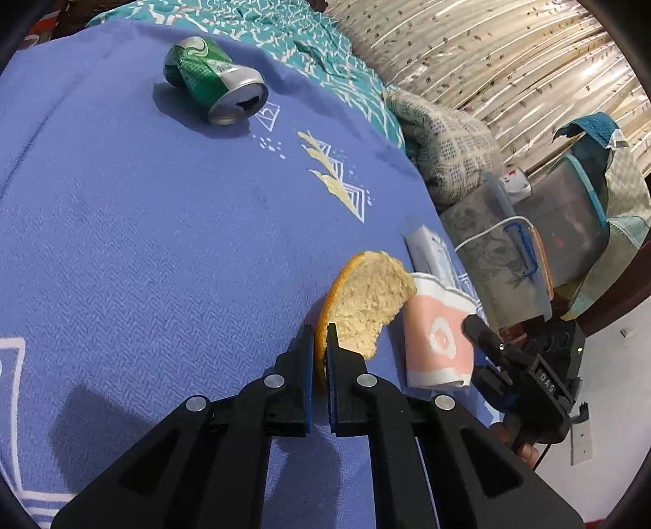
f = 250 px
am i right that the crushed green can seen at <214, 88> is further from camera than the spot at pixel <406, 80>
no
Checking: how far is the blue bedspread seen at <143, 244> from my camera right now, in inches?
3.8 in
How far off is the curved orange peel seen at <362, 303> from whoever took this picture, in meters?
0.129 m
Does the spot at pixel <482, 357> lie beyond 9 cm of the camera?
yes
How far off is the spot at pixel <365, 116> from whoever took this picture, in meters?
0.507 m
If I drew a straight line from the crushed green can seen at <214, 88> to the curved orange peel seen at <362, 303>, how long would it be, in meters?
0.180 m
